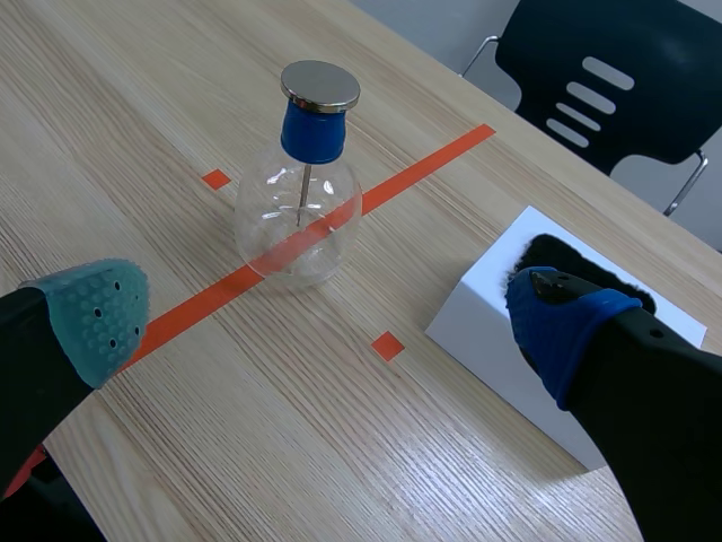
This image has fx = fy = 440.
As far as I can tell, pixel [271, 344] is 32.1 centimeters from the camera.
Of pixel [135, 417] and pixel [222, 341], the camera is closer to pixel [135, 417].
Pixel [459, 504] lies at a distance from pixel [130, 521] of about 19.7 centimeters.
The image puts pixel [279, 293] at a depth of 34.7 centimeters.
As the crow flies, pixel [16, 211] to pixel [271, 344] is 22.7 centimeters.
Between pixel [16, 211] and pixel [130, 521], the more distant from the lens is pixel [16, 211].
The estimated depth of pixel [459, 504] from the camera is 28.5 centimeters.
